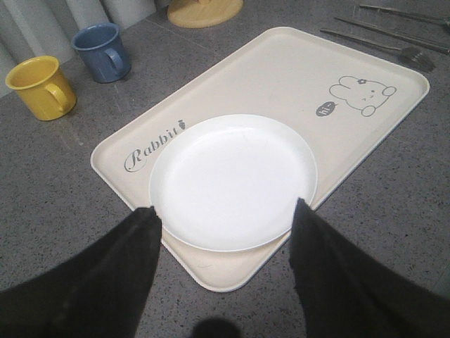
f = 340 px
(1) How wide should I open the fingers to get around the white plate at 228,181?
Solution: 18.1 centimeters
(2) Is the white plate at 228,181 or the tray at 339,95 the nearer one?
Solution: the white plate
